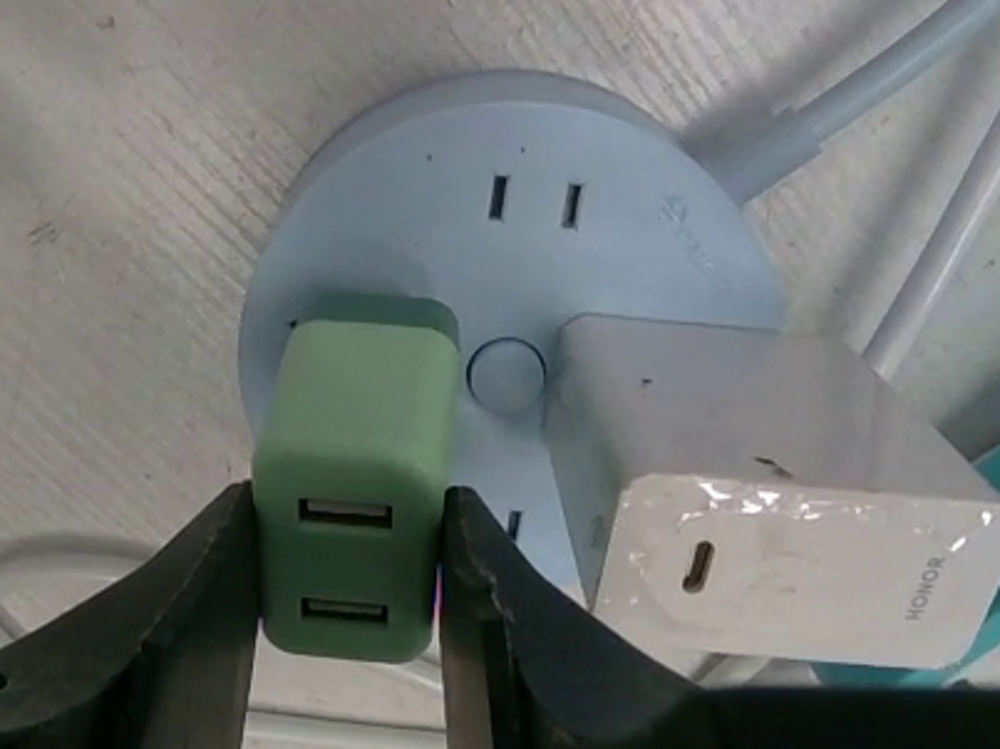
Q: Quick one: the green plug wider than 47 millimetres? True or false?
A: False.
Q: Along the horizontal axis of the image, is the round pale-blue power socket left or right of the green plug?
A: right
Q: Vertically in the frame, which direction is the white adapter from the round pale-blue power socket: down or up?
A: down
